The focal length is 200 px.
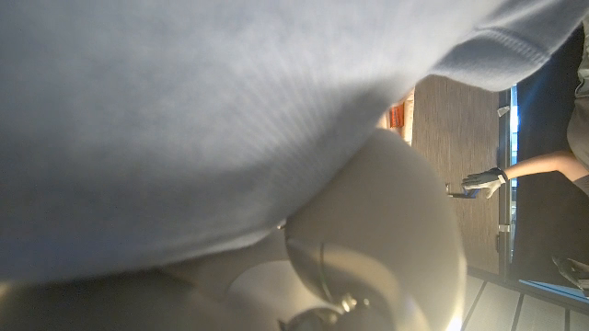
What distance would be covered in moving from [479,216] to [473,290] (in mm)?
591

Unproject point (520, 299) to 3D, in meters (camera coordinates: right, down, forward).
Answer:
(1.811, 0.939, 1.607)

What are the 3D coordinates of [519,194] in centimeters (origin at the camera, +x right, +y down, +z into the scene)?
(181.7, 17.6, 161.8)

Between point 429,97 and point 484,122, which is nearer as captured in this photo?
point 484,122

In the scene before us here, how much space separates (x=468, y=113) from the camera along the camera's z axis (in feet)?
5.82

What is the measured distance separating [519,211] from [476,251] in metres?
0.49

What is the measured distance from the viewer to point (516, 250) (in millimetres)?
1689

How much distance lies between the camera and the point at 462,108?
1802 mm

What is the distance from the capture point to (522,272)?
1.69 m

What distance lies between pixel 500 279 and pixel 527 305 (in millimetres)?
269

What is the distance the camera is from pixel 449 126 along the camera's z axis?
6.246ft

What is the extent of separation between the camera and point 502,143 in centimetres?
164.4

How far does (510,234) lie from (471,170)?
0.55m

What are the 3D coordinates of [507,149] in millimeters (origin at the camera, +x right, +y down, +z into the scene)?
(1727, -155, 1622)

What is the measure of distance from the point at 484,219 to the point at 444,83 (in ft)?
3.90

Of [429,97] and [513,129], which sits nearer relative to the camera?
[513,129]

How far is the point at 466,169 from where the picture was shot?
6.125ft

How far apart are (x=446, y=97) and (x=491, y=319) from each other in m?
1.66

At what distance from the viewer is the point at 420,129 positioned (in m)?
2.11

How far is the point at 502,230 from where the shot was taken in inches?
68.43
